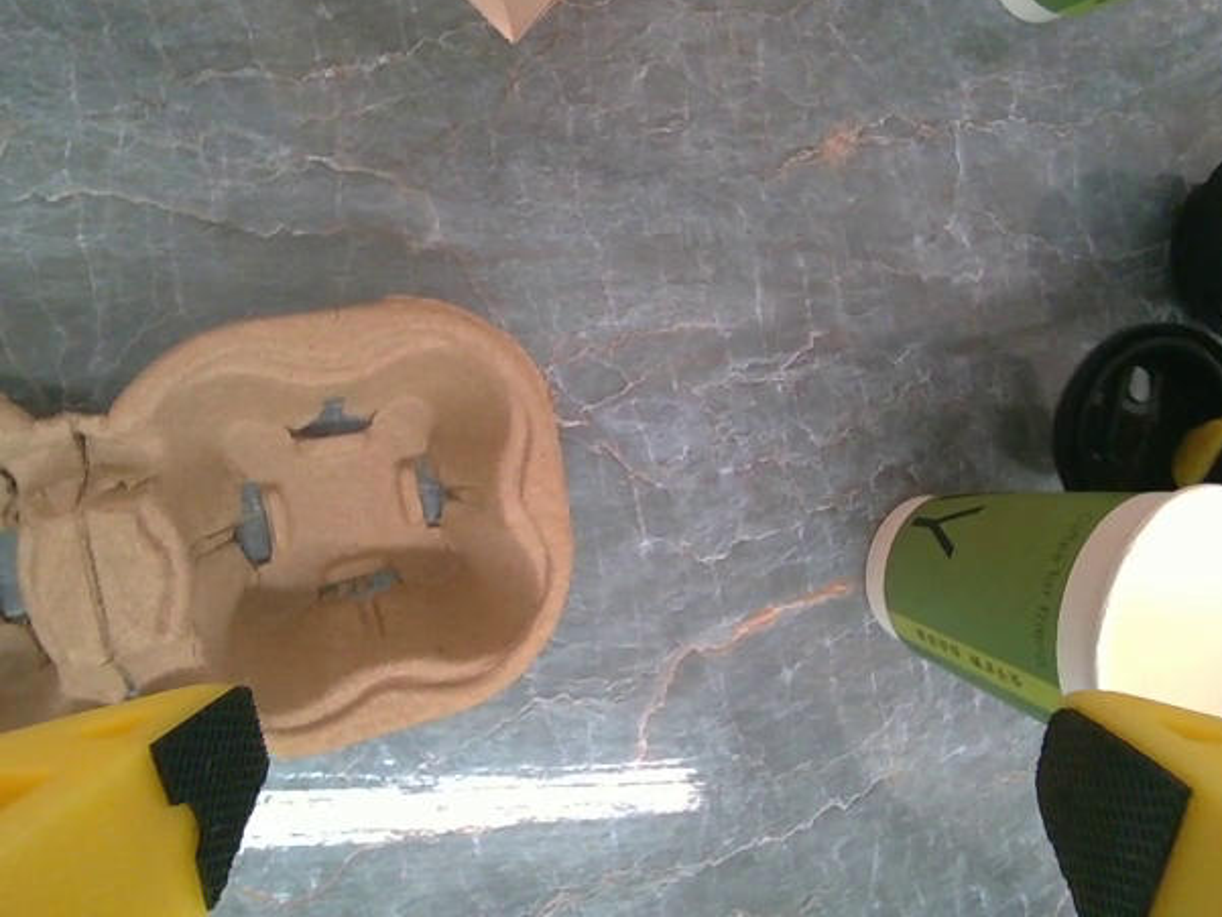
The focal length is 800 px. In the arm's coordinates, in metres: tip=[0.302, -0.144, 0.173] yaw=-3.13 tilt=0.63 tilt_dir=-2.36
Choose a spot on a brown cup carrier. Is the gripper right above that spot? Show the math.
Brown cup carrier: pixel (308, 531)
Going straight down, the gripper lands at: (410, 538)
Error right in the image ≈ -0.029 m
Error up in the image ≈ 0.004 m
Image right, in the arm's axes = (cos(yaw), sin(yaw)) = (cos(-3.13), sin(-3.13)) = (-1.000, -0.012)
Image up, in the arm's axes = (-sin(yaw), cos(yaw)) = (0.012, -1.000)
Move = error right × image right + error up × image up = -0.029 × (-1.000, -0.012) + 0.004 × (0.012, -1.000) = (0.029, -0.004) m
New position = tip + move = (0.302, -0.144) + (0.029, -0.004) = (0.331, -0.148) m
Distance to move = √(0.029² + (-0.004)²) = 0.029 m
Lined up (within 0.02 m)? 0.029 ≥ 0.02, so no
